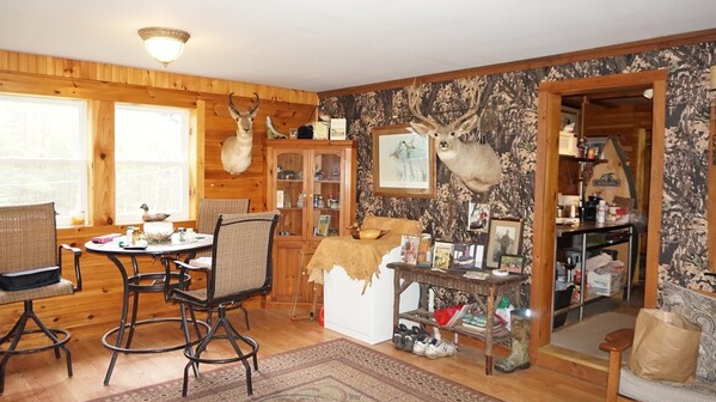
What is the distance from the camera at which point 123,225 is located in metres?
4.65

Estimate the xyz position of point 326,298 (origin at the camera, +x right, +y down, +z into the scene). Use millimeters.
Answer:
(-287, 896, 4809)

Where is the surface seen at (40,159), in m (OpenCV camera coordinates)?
(-2.64, -0.34, 4.31)

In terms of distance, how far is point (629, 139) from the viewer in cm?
661

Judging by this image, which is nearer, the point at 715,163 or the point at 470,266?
the point at 715,163

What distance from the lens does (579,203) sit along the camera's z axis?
5633 millimetres

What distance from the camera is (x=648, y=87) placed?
4.42 m

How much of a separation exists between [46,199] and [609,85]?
14.7 feet

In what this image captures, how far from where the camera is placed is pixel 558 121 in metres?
4.05

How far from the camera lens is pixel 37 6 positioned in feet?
9.49

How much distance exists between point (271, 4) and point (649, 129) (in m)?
5.60

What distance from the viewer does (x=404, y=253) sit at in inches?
179

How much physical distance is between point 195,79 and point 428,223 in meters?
2.61

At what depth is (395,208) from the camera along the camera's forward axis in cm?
517

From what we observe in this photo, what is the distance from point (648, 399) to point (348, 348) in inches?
85.6

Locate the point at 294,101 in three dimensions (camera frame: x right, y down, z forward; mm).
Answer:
(-707, -1112, 5831)

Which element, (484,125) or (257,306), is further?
(257,306)

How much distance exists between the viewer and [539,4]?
2737mm

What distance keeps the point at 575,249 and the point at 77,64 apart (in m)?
4.69

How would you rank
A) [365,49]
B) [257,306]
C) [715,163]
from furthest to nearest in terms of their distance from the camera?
[257,306] > [365,49] > [715,163]

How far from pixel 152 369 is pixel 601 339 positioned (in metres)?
3.62

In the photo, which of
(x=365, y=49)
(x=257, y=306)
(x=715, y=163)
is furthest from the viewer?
(x=257, y=306)

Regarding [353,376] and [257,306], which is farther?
[257,306]
